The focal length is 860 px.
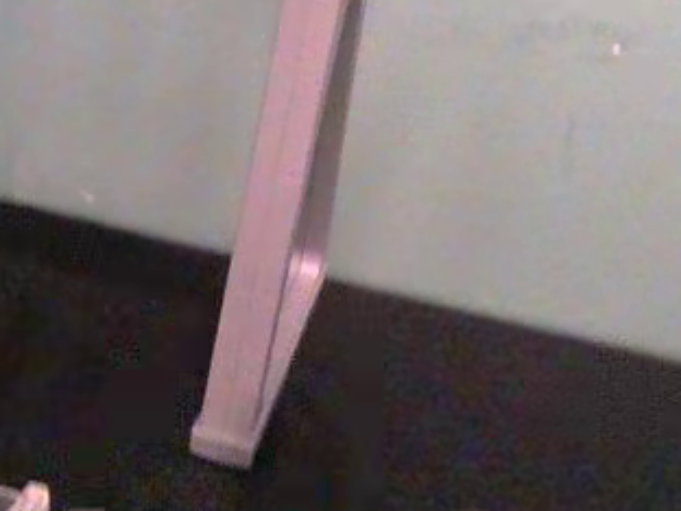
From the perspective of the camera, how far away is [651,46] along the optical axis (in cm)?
42.6

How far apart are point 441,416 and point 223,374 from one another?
115 millimetres

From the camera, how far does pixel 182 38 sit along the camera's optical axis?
45.6 cm

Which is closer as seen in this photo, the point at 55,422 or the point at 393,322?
the point at 55,422

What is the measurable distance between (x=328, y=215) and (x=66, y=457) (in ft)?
0.622

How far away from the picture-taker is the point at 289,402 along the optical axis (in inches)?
14.94

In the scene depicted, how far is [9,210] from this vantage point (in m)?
0.493

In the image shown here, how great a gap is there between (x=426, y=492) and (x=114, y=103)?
0.274 metres

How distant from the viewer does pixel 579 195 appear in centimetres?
46.0

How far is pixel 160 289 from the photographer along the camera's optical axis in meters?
0.445

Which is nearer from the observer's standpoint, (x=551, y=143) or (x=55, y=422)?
(x=55, y=422)

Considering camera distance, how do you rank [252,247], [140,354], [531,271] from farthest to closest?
[531,271], [140,354], [252,247]

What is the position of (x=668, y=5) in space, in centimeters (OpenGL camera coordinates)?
(15.1, 11.6, -41.8)

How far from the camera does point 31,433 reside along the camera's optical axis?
1.075 ft

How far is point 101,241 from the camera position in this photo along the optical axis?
48.0 cm

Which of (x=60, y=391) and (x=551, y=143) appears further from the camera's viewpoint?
(x=551, y=143)

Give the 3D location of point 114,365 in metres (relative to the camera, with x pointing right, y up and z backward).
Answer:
(-0.102, -0.050, -0.378)

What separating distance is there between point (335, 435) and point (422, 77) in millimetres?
189

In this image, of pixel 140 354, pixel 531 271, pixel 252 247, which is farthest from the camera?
pixel 531 271

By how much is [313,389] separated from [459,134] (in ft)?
0.514

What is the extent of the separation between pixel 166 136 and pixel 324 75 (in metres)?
0.200

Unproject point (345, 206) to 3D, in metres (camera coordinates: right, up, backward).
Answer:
(0.002, 0.027, -0.477)

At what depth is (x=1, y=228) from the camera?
0.471 metres
